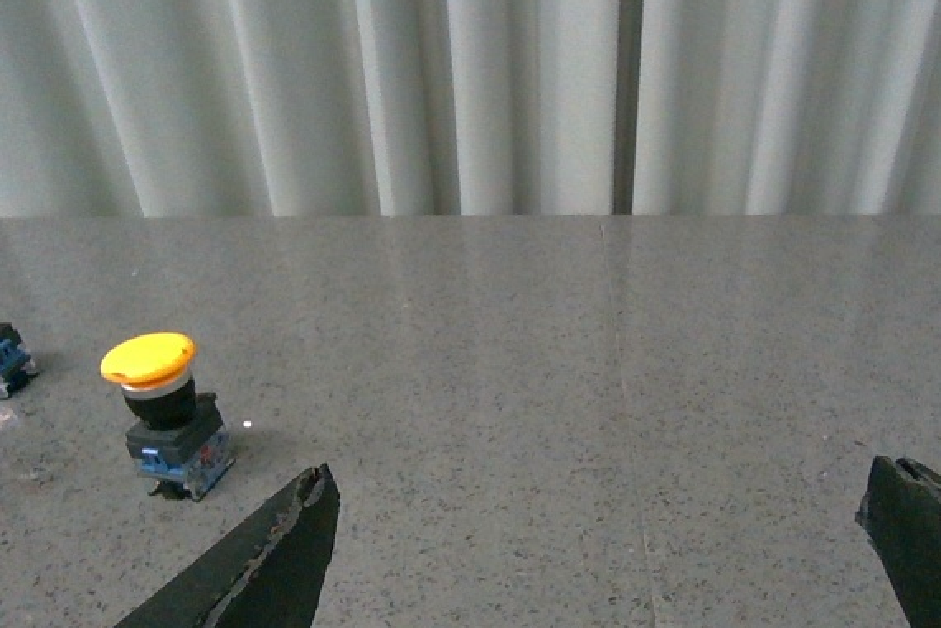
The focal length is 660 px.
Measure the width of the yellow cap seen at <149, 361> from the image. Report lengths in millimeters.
Something like 35 mm.

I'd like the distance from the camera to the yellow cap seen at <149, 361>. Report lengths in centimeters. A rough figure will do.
27 cm, roughly.

